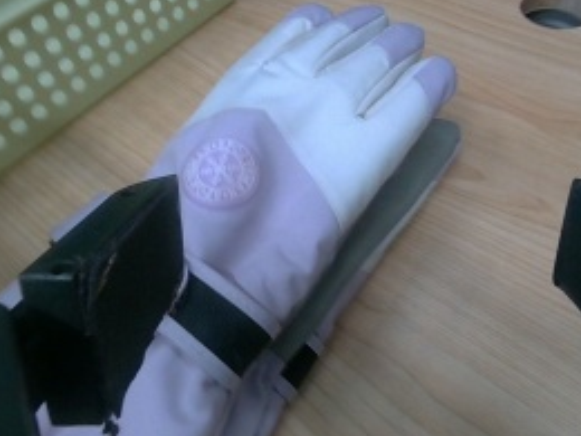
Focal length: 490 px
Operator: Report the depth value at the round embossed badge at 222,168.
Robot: The depth is 18.4 centimetres.
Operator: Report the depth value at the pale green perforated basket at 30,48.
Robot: The depth is 28.0 centimetres.
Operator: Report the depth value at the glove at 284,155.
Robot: The depth is 19.5 centimetres.
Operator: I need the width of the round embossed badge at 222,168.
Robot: roughly 2.8 centimetres
